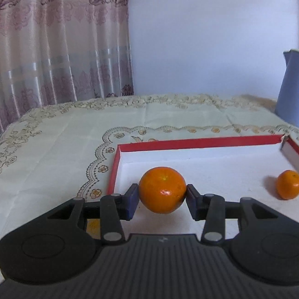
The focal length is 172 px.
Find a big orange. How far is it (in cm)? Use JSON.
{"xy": [163, 190], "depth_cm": 13.0}
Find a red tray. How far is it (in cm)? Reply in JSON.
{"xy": [197, 140], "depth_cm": 26.0}
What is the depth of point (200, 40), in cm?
88.0
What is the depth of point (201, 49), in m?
0.909
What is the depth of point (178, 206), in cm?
13.6
